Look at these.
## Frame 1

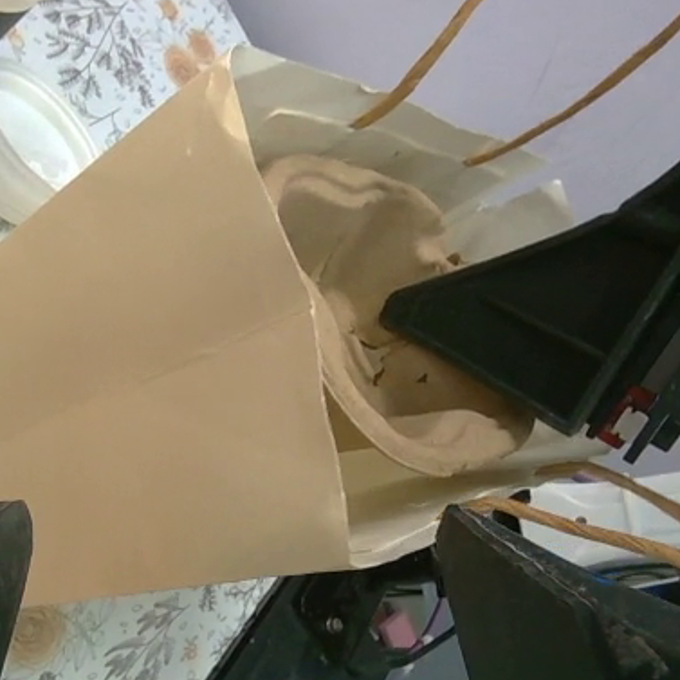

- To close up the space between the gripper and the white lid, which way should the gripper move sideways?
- left
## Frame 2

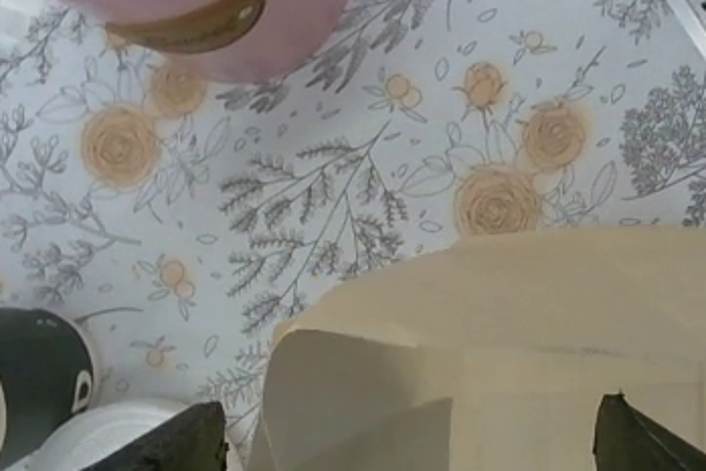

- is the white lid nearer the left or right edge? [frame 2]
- left
